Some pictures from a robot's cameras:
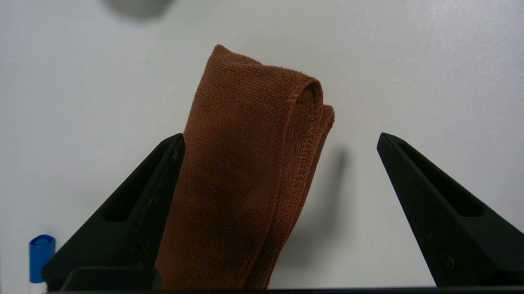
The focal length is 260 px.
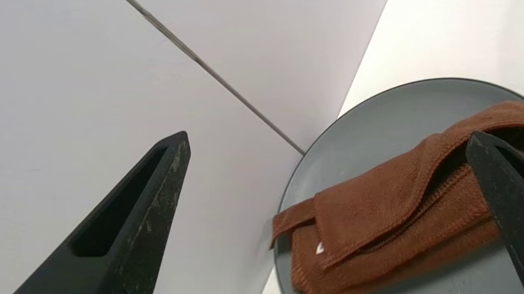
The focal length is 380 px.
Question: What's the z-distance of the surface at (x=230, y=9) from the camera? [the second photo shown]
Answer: The depth at the surface at (x=230, y=9) is 305 millimeters.

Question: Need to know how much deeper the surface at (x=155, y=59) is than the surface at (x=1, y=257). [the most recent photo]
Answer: The surface at (x=155, y=59) is more remote from the camera than the surface at (x=1, y=257) by 46 millimeters.

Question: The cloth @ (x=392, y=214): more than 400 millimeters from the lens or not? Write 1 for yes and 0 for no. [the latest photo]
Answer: 0

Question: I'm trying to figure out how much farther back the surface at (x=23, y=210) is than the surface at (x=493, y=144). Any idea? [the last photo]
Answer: The range offset of the surface at (x=23, y=210) beyond the surface at (x=493, y=144) is 128 millimeters.

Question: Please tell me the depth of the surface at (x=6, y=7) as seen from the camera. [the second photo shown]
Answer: The camera is separated from the surface at (x=6, y=7) by 216 millimeters.

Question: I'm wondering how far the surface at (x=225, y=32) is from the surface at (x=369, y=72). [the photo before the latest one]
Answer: Going straight from the surface at (x=369, y=72) to the surface at (x=225, y=32) covers 96 millimeters.

